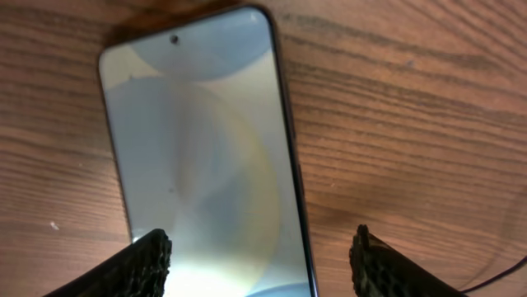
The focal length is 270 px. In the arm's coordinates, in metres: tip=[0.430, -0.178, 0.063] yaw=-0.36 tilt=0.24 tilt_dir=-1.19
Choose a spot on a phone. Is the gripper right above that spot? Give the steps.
Phone: at (200, 120)
Spot straight below the gripper: (242, 136)
Error right in the image ≈ -0.016 m
Error up in the image ≈ 0.043 m
Image right, in the arm's axes = (cos(yaw), sin(yaw)) = (cos(-0.36), sin(-0.36)) = (0.936, -0.352)
Image up, in the arm's axes = (-sin(yaw), cos(yaw)) = (0.352, 0.936)
Move = error right * image right + error up * image up = -0.016 * (0.936, -0.352) + 0.043 * (0.352, 0.936) = (0.000, 0.046) m
Target = tip + move = (0.430, -0.178) + (0.000, 0.046) = (0.430, -0.132) m
Distance to move = sqrt(0.000^2 + 0.046^2) = 0.046 m
Lined up (within 0.02 m)? 0.046 >= 0.02, so no
